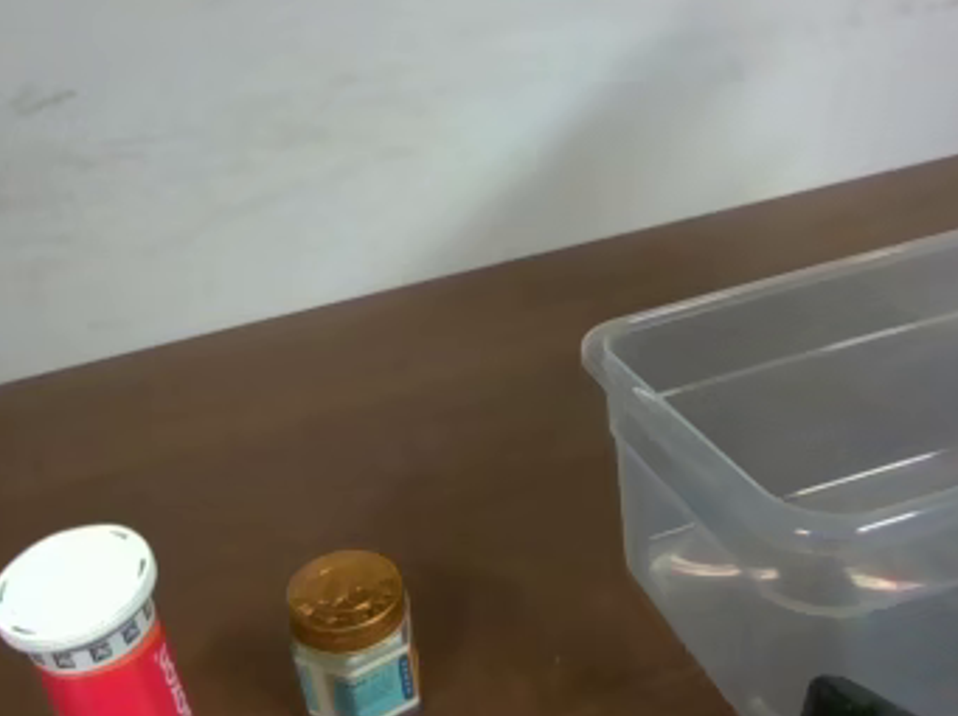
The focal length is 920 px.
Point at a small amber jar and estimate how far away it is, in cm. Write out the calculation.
Position in the image: (346, 588)
Opposite edges: (293, 651), (412, 634)
Apparent size = √((412 - 293)² + (651 - 634)²) = 120 px
Physical size ≈ 3.9 cm
Depth = focal length · physical size / apparent size = 920 · 3.9 / 120 = 29.9 cm
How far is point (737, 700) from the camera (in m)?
0.289
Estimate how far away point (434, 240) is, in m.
0.633
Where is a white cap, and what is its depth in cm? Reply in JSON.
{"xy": [80, 579], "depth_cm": 17.8}
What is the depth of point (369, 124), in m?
0.588
